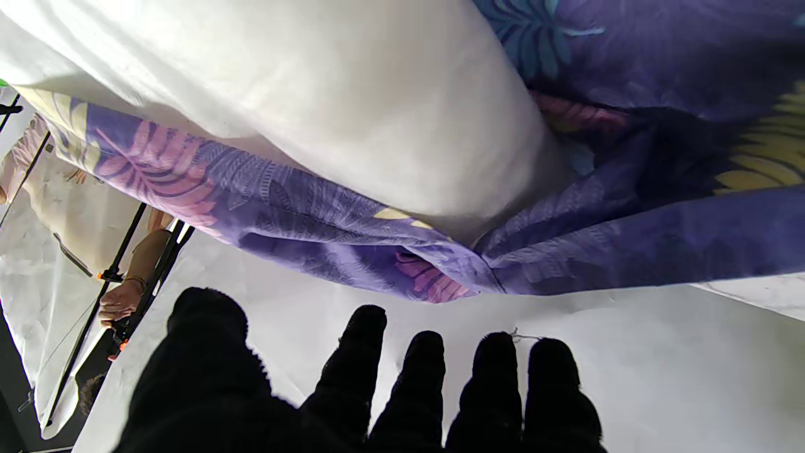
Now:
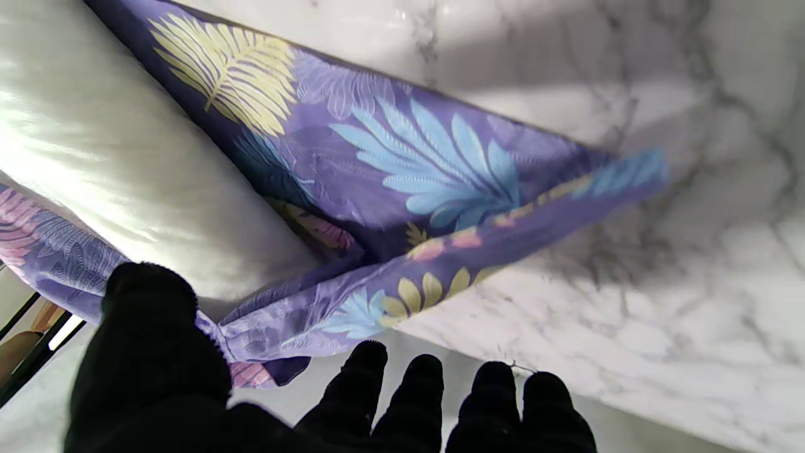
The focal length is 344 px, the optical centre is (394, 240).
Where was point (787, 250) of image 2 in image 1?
out of view
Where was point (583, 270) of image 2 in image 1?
out of view
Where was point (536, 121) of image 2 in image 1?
out of view
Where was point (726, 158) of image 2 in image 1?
out of view
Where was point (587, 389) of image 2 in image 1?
[773, 304]
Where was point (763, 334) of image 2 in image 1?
out of view
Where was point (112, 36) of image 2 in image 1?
out of view
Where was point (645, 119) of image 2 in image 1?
out of view
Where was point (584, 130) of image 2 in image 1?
out of view
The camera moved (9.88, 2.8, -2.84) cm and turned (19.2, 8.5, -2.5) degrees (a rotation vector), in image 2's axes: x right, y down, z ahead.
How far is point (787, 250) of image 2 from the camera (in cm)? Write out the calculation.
Same point in image 1: out of view, so can't triangulate
Depth ≈ 12.0 cm
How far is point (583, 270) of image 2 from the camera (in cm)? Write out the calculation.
Same point in image 1: out of view, so can't triangulate
Depth ≈ 18.2 cm
